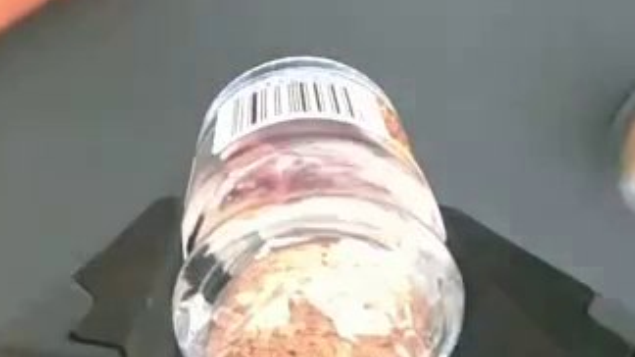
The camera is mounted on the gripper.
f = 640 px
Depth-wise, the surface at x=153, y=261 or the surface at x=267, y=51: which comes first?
the surface at x=153, y=261
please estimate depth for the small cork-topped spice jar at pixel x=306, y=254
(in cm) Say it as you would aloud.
eight centimetres
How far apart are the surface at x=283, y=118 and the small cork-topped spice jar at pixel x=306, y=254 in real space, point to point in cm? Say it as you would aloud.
three centimetres
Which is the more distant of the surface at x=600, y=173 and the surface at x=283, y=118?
the surface at x=600, y=173
